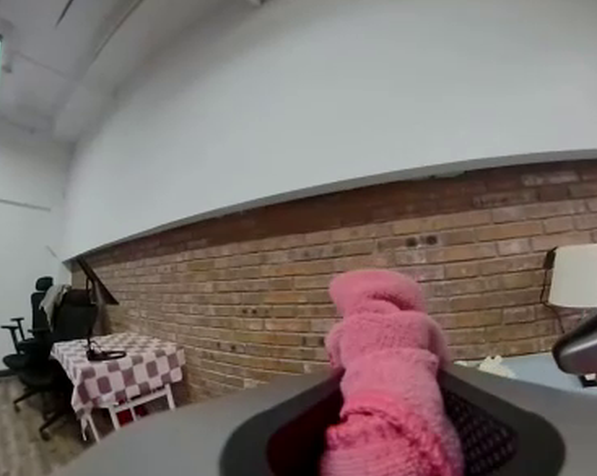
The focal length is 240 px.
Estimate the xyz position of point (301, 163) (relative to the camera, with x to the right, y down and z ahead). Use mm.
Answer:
(5, -271, 888)

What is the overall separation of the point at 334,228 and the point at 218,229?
640 mm

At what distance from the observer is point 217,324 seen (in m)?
1.235

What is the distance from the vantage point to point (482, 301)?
628mm

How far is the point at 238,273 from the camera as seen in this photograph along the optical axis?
1182 millimetres

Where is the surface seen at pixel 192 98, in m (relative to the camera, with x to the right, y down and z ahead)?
(-0.652, -0.800, 1.364)

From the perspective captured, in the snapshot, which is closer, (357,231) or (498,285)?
(498,285)

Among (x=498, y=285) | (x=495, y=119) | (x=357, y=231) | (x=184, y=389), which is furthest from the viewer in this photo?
(x=184, y=389)

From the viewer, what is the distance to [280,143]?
3.124 ft

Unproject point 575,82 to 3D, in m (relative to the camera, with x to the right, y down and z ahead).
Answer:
(0.841, -0.550, 0.386)

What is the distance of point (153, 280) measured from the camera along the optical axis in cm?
159.9

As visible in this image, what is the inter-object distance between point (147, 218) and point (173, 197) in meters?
0.291

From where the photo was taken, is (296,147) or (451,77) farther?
(296,147)

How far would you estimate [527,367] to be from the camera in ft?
1.477

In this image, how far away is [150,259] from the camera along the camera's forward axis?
1.643m

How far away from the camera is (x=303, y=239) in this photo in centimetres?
101.0

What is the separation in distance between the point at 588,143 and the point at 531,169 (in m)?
0.213

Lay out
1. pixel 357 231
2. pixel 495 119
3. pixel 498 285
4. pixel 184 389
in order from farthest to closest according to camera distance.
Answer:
pixel 184 389 → pixel 357 231 → pixel 498 285 → pixel 495 119

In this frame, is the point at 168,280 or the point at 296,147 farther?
the point at 168,280

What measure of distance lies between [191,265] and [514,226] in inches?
59.97

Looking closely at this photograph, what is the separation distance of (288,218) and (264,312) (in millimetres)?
423

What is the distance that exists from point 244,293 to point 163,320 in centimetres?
75.6

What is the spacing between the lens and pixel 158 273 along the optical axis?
157.0 centimetres
